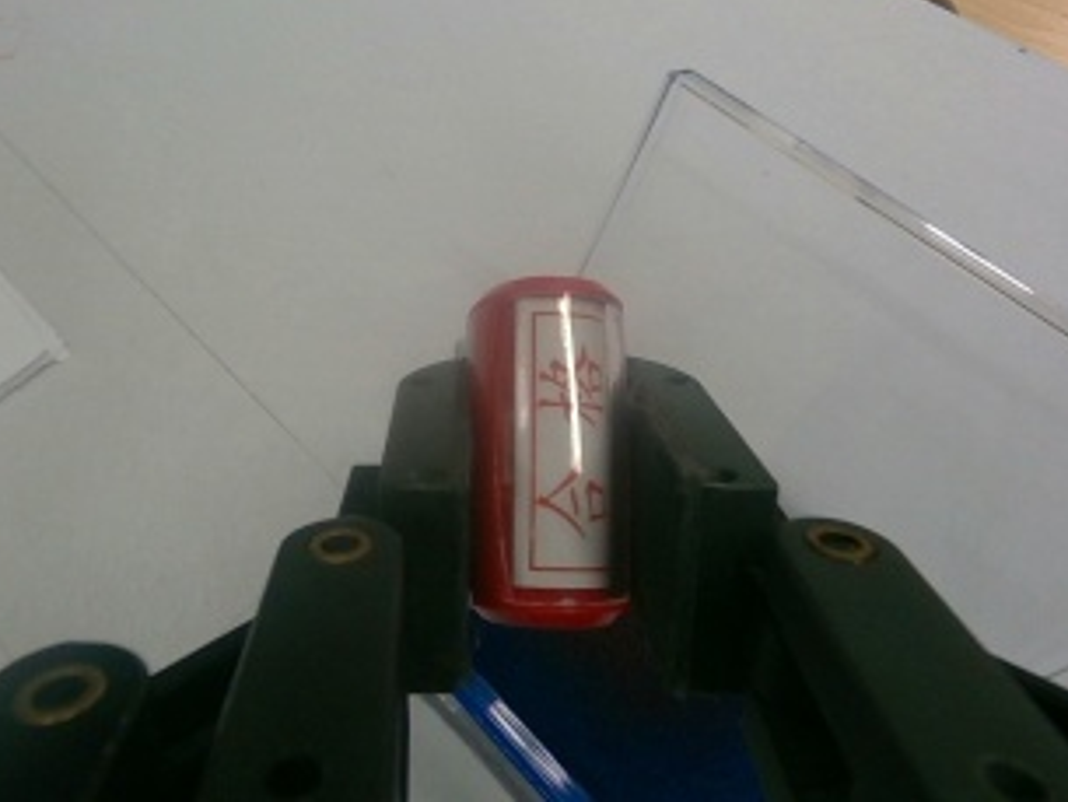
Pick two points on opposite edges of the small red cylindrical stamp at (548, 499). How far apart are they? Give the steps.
True span ~ 4.4 cm
Opposite edges: (548, 278), (548, 625)
Apparent span = 625 - 278 = 347 px
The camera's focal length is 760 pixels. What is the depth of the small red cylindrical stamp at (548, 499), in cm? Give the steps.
Distance from the camera = focal length * true span / apparent span = 760 * 4.4 / 347 = 9.6 cm
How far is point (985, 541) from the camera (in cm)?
20.6
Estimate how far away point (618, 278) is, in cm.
24.6
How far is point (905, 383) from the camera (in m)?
0.227
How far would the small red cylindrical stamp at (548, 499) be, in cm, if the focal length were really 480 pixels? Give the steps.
Distance from the camera = focal length * true span / apparent span = 480 * 4.4 / 347 = 6.1 cm
